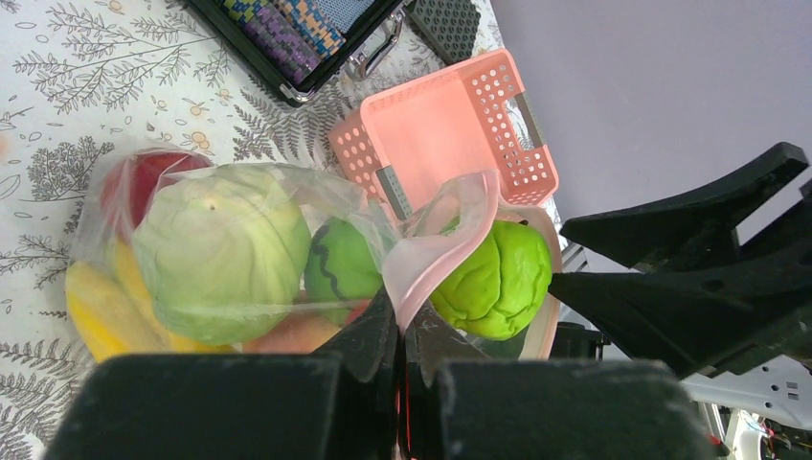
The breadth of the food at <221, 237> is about four inches.
